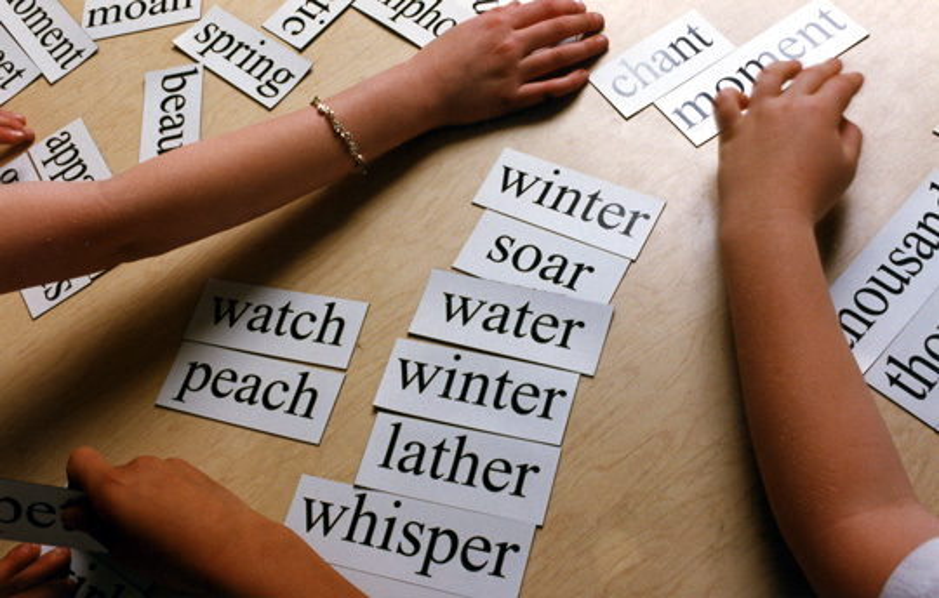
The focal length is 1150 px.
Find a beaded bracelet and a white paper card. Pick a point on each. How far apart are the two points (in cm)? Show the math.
Beaded bracelet: at (341, 132), depth ≈ 72.1 cm
White paper card: at (477, 392), depth ≈ 67.6 cm
Gap across the image ≈ 18.1 cm
Depth gap = 72.1 - 67.6 = 4.5 cm
Straight-line distance = sqrt(gap across the image^2 + depth gap^2) = sqrt(18.1^2 + 4.5^2) = 18.7 cm
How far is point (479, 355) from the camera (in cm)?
68.5
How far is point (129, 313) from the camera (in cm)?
72.1
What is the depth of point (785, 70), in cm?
71.1
